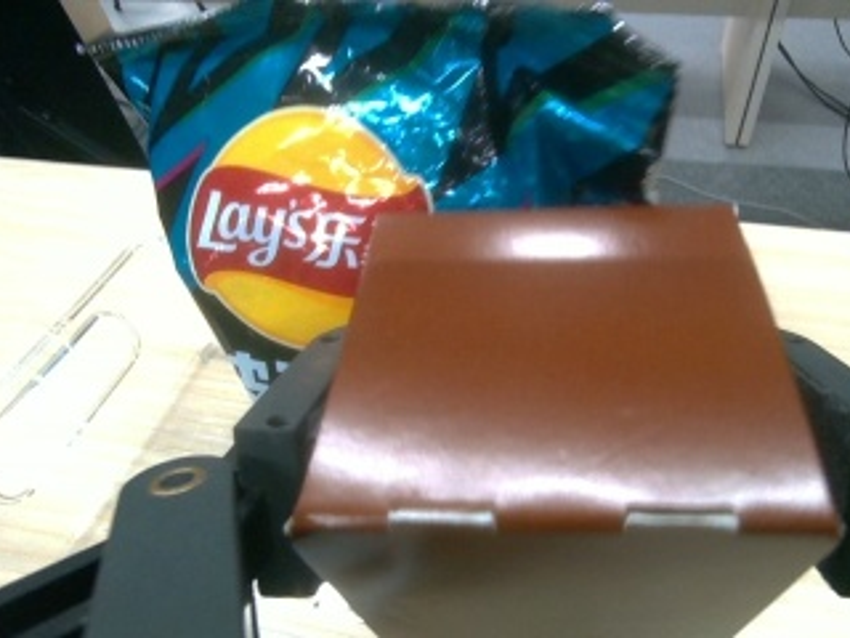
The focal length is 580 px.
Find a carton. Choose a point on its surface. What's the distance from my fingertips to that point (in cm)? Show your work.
Where the fingertips would meet: pixel (547, 353), depth ≈ 11.2 cm
Carton: pixel (564, 386), depth ≈ 5.9 cm
Forward = object depth − fingertip depth = 5.9 − 11.2 = -5.3 cm
Right of the fingertips ≈ -0.2 cm
Down from the fingertips ≈ 0.0 cm
Total distance = √(forward² + right² + down²) = √((-5.3)² + (-0.2)² + 0.0²) = 5.3 cm
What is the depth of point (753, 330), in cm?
6.2
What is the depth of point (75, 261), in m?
0.38
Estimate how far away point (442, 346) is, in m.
0.06
